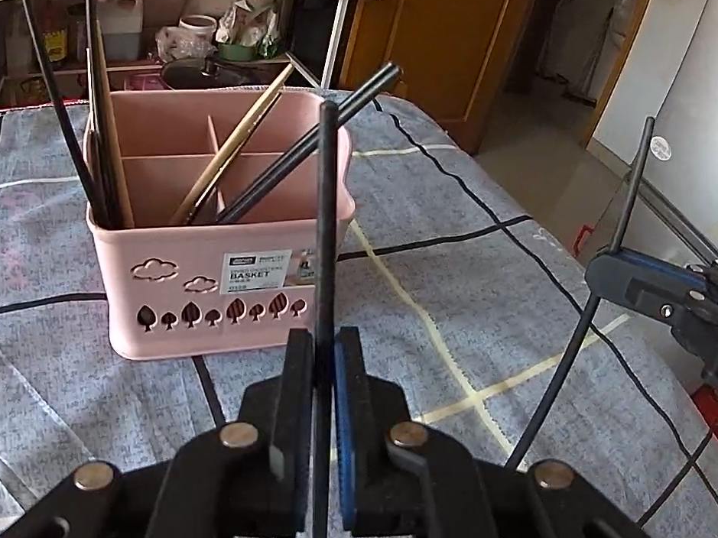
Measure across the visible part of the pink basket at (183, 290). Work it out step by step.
True size ≈ 16.8 cm
Edges: (204, 91), (204, 353)
Apparent size = 353 - 91 = 262 px
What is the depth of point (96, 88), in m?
0.21
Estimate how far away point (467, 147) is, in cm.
205.4
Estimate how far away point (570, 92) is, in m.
3.36
